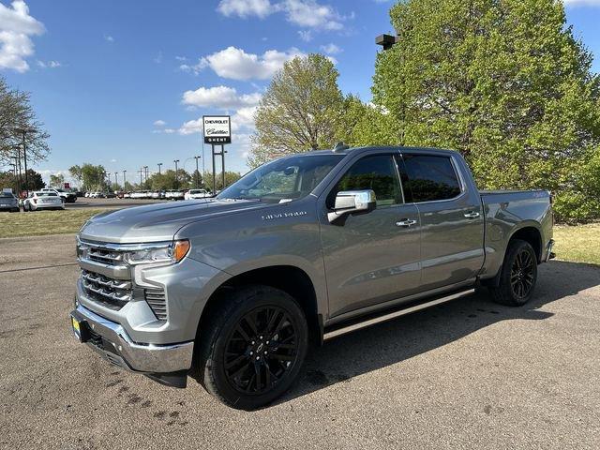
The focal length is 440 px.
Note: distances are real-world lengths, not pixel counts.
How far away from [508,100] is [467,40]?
2.67 metres

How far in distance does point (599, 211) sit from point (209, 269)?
14.5m

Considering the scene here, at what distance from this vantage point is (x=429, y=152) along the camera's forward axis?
4742mm

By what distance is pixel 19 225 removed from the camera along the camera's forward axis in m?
17.5

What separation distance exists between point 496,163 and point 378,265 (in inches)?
473

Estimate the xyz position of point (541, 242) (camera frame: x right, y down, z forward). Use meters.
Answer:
(3.18, 0.23, 5.84)

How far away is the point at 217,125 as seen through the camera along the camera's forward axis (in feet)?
128

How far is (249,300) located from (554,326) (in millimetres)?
3593

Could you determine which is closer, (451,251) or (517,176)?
(451,251)

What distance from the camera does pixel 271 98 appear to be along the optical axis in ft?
120

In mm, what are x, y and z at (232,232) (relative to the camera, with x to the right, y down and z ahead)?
(-466, 48, 3037)

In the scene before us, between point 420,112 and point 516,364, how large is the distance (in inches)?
551

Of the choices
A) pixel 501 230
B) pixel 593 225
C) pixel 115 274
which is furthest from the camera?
pixel 593 225

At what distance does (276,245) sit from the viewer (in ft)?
10.5

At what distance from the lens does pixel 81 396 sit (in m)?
3.39

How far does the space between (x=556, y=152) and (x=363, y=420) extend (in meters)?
13.2

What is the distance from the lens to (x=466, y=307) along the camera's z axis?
5617 millimetres

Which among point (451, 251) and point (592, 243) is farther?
point (592, 243)

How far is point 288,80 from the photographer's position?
117 ft

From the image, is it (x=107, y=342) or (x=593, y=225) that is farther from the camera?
(x=593, y=225)

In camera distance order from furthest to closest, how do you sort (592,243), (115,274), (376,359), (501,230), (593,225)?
(593,225) → (592,243) → (501,230) → (376,359) → (115,274)

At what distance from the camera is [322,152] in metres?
4.31

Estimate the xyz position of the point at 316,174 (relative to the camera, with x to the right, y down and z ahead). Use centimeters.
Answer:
(14, -44, 388)
